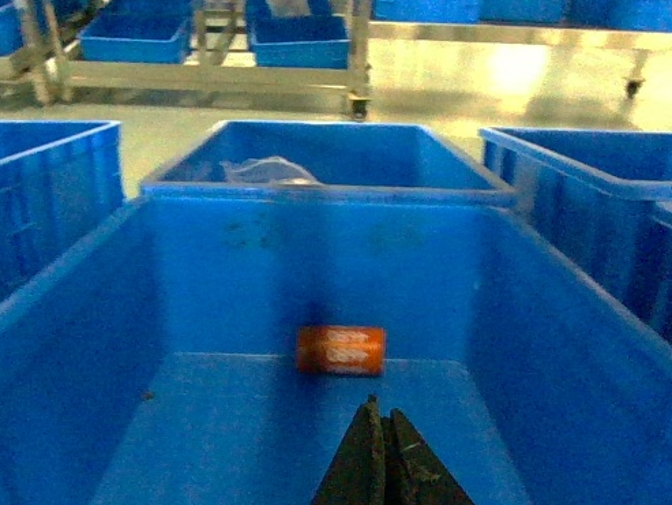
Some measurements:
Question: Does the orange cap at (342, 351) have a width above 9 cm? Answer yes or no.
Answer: No.

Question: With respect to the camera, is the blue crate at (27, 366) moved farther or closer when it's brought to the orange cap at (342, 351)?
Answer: Farther.

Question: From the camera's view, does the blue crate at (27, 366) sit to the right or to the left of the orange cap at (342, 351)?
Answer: Left.

